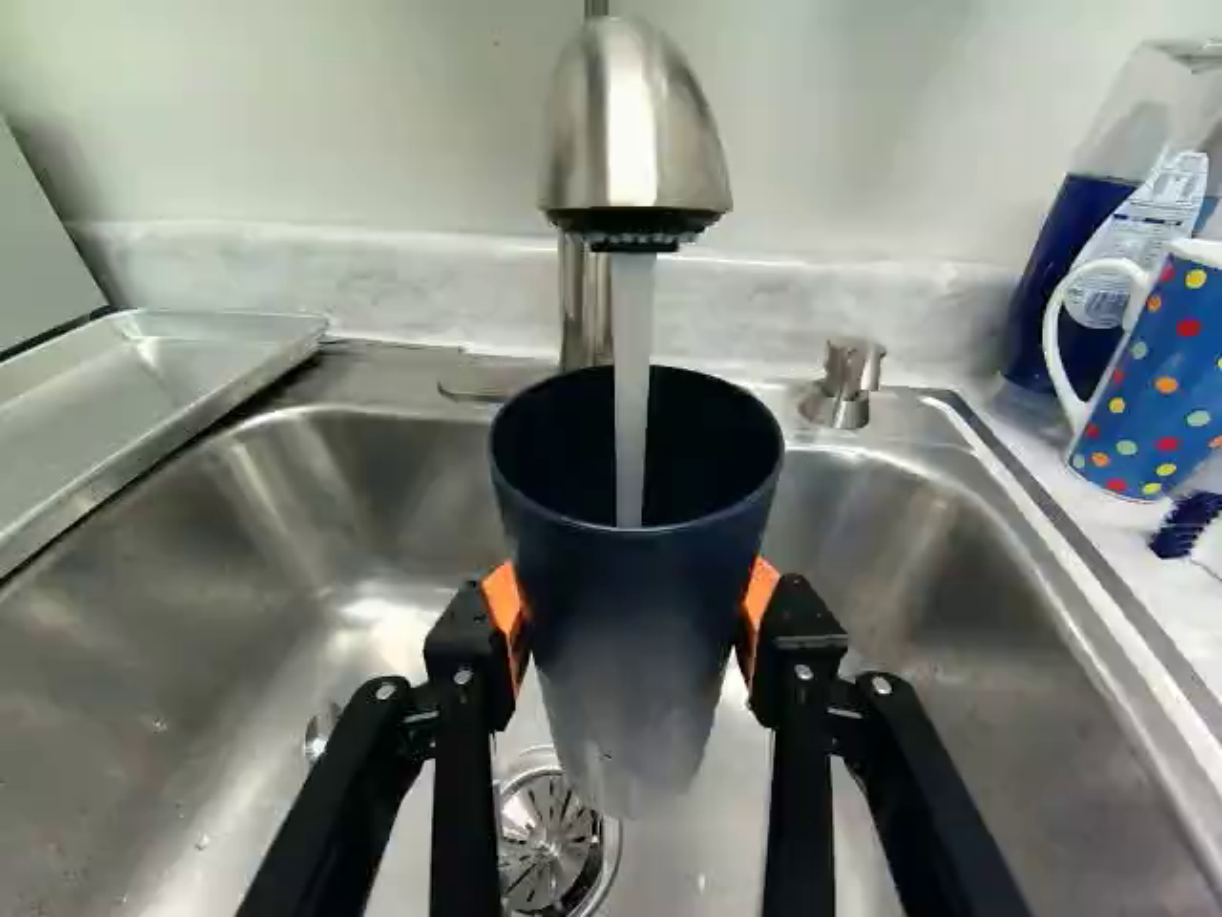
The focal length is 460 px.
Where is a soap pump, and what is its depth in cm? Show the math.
Location: (841, 383)
Edge pixels: (828, 427), (856, 339)
Apparent span = √((856 − 828)² + (427 − 339)²) = 92 px
Physical span ≈ 6.6 cm
Distance = focal length × physical span ÷ apparent span = 460 × 6.6 ÷ 92 = 33.0 cm
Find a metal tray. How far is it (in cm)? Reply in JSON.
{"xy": [155, 392], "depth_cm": 36.1}
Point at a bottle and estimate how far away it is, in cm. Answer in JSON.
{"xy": [1127, 251], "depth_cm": 27.5}
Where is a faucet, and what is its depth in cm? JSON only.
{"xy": [634, 144], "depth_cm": 10.5}
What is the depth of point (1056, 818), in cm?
20.9
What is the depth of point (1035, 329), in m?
0.33
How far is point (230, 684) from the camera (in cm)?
32.9
